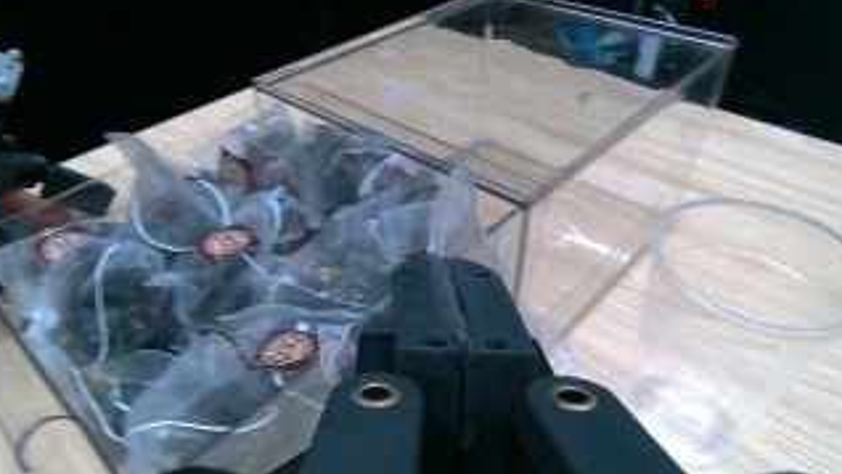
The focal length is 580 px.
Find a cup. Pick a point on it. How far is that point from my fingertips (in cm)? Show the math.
Where the fingertips would meet: pixel (439, 319), depth ≈ 11.2 cm
Cup: pixel (763, 282), depth ≈ 22.0 cm
Ahead = object depth − fingertip depth = 22.0 − 11.2 = 10.8 cm
Right of the fingertips ≈ 13.4 cm
Down from the fingertips ≈ -0.8 cm
Total distance = √(ahead² + right² + down²) = √(10.8² + 13.4² + (-0.8)²) = 17.2 cm
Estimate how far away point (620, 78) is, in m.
0.334
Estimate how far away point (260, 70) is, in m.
1.283
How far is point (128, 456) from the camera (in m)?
0.158
